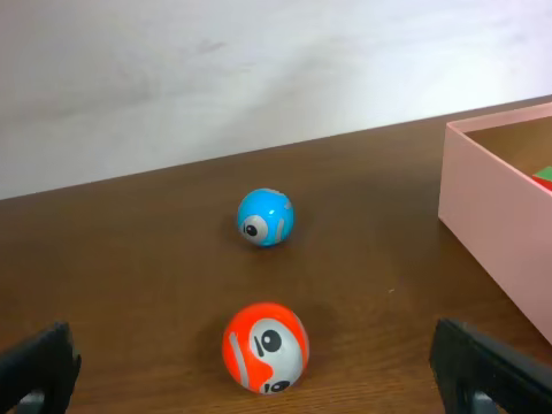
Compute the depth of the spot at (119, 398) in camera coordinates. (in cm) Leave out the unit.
26.8
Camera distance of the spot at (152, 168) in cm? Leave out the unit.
62.3
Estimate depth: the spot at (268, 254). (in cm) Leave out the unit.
38.4
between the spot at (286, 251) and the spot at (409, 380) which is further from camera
spot at (286, 251)
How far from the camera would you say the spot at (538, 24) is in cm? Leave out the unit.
56.5
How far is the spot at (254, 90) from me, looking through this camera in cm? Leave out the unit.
57.5
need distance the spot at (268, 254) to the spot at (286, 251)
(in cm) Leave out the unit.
1.9
